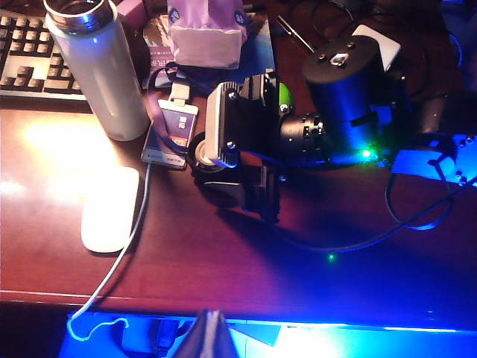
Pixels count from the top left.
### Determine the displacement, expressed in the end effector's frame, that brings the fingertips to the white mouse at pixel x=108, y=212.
16.1 centimetres left / 15.7 centimetres down / 27.8 centimetres forward

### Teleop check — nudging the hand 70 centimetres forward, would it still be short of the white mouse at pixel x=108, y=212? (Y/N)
N

